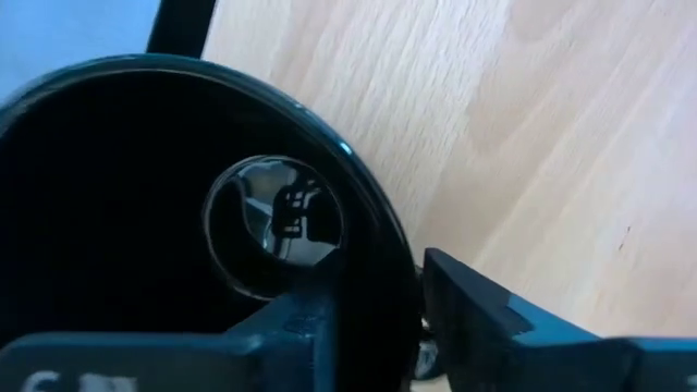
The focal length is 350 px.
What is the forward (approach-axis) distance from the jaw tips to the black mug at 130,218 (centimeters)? approximately 3.0cm
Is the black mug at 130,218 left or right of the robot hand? left
